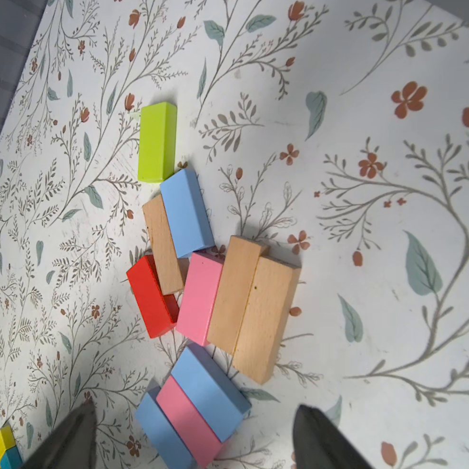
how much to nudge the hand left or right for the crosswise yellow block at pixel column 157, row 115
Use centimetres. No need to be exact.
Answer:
4 left
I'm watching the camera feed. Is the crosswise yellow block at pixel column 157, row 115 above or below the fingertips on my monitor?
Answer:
above
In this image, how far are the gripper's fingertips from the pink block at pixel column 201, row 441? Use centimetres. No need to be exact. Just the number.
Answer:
17
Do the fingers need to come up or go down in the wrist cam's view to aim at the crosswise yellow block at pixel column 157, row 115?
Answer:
up
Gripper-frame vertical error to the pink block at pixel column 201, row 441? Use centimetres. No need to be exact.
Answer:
14 down
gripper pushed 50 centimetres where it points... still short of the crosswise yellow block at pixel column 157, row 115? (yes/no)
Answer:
no
